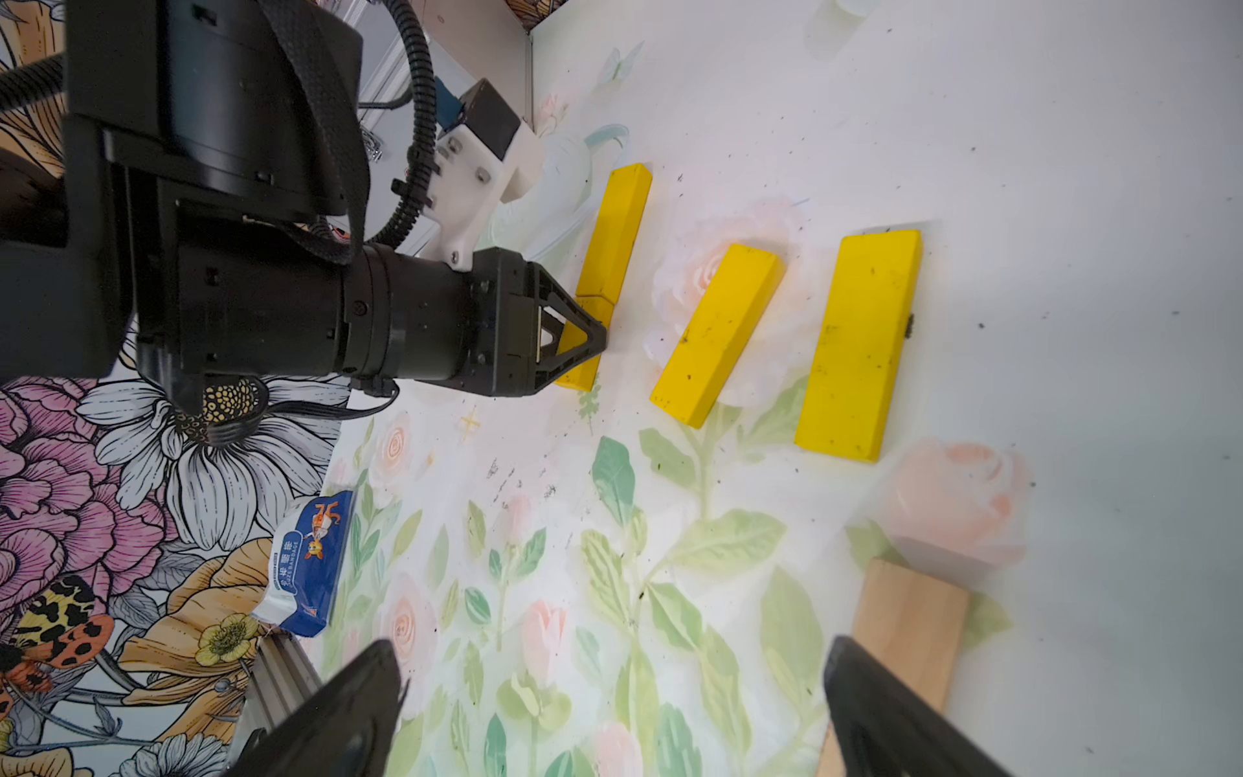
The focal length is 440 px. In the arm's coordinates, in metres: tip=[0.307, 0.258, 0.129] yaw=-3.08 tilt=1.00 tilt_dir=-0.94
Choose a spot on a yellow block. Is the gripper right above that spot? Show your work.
Yellow block: at (622, 223)
Going straight down, the gripper lands at: (800, 612)
Gap right in the picture ≈ -0.086 m
Gap up in the picture ≈ 0.224 m
Picture right, in the arm's axes = (cos(yaw), sin(yaw)) = (cos(-3.08), sin(-3.08)) = (-0.998, -0.062)
Picture up, in the arm's axes = (-sin(yaw), cos(yaw)) = (0.062, -0.998)
Move = gap right × picture right + gap up × picture up = -0.086 × (-0.998, -0.062) + 0.224 × (0.062, -0.998) = (0.100, -0.218) m
New position = tip + move = (0.307, 0.258) + (0.100, -0.218) = (0.407, 0.040) m
Distance to move = √(0.100² + (-0.218)²) = 0.240 m
Lined up (within 0.02 m)? 0.240 ≥ 0.02, so no
